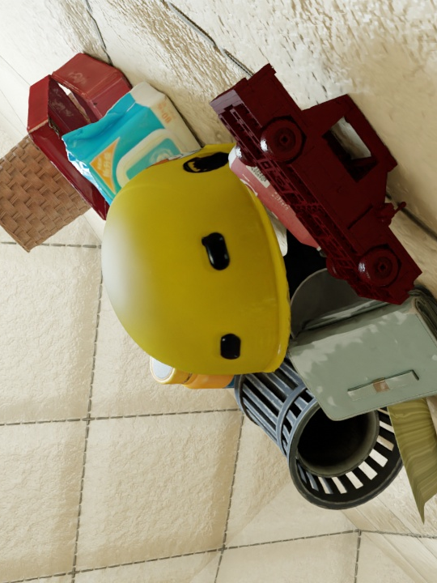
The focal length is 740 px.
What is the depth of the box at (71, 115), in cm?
89.2
